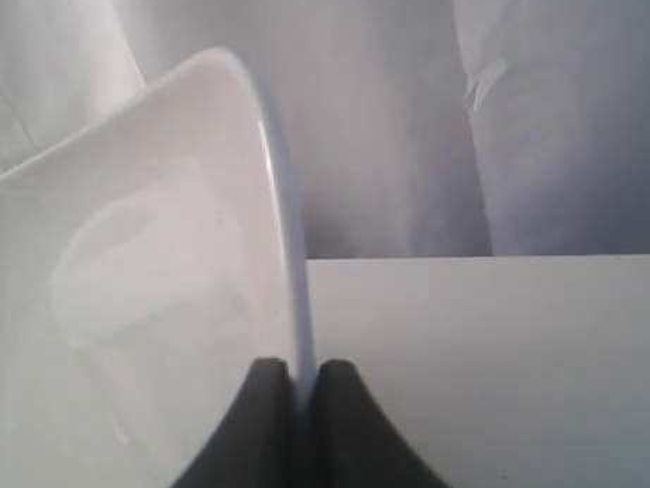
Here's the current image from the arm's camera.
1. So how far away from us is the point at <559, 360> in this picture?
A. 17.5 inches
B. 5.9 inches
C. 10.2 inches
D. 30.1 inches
A.
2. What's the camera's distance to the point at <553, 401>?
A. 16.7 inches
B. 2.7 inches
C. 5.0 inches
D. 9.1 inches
A.
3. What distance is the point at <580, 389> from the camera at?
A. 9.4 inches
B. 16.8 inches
B.
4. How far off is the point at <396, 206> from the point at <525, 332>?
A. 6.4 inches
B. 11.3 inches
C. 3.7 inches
A.
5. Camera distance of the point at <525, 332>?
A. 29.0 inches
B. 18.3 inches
B.
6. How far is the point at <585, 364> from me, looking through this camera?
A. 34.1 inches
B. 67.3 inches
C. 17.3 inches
C.
